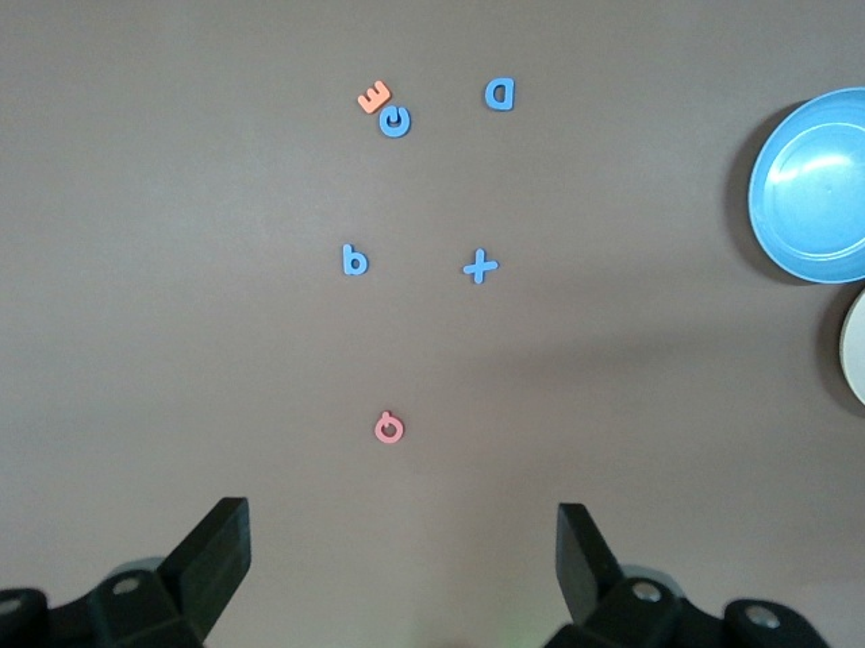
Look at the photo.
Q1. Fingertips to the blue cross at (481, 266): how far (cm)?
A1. Right now, the blue cross at (481, 266) is 44.4 cm from the gripper tips.

